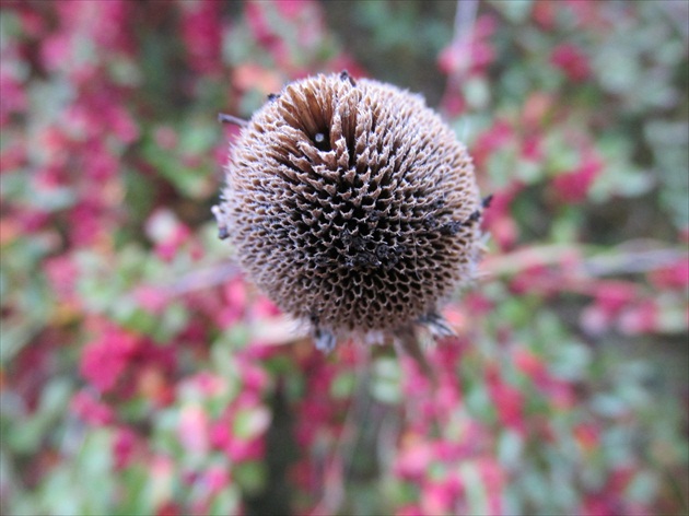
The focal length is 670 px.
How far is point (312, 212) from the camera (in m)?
0.05
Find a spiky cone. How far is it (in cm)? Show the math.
Location: (353, 208)
Endpoints: (275, 96), (441, 332)
Size in pixels = sqrt((441 - 275)^2 + (332 - 96)^2) = 289 px
True size ≈ 2.1 cm
Distance from the camera = focal length * true size / size in pixels = 670 * 2.1 / 289 = 4.9 cm
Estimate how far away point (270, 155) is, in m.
0.05
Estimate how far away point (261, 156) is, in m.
0.05
